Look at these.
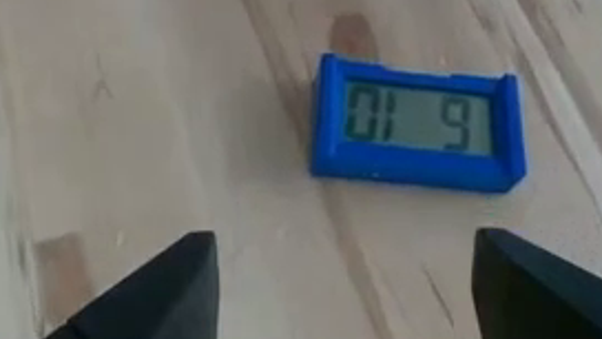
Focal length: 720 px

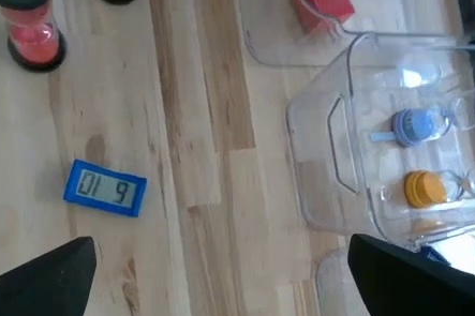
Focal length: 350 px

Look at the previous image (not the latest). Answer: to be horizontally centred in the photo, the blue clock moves left.
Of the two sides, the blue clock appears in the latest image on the left.
